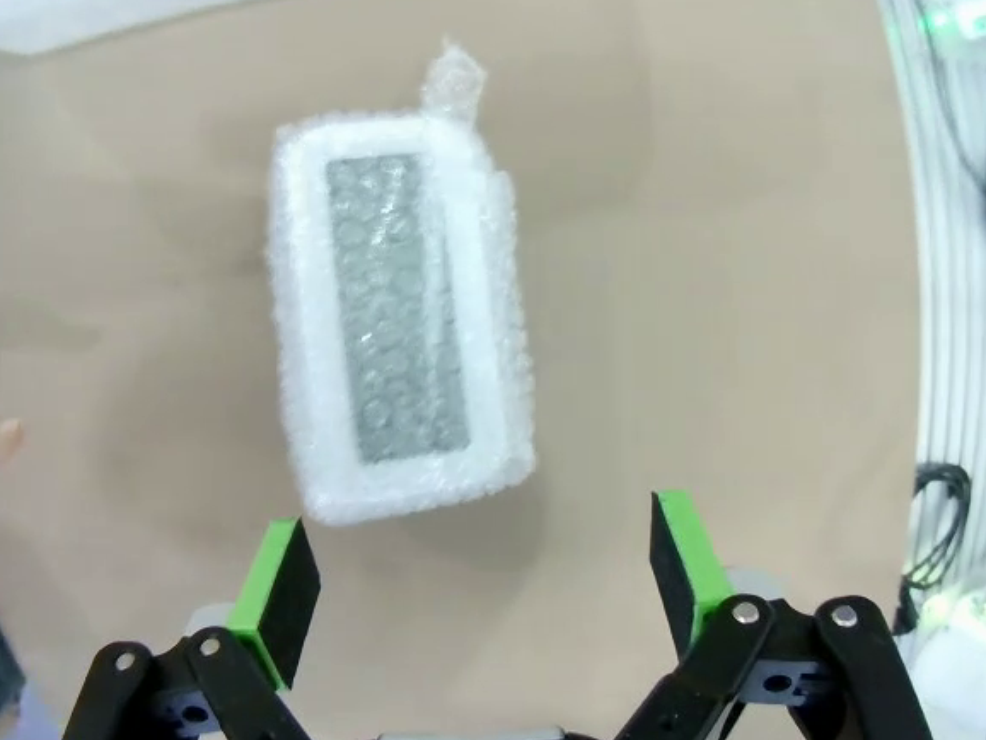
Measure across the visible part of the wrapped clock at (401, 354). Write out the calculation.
Real span ≈ 14.4 cm
Edge pixels: (377, 114), (418, 509)
Apparent span = √((418 − 377)² + (509 − 114)²) = 397 px
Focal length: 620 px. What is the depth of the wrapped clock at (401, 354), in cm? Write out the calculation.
Distance = focal length × real span / apparent span = 620 × 14.4 / 397 = 22.5 cm
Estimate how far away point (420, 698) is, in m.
0.311
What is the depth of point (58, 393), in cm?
25.8
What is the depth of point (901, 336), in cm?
31.8
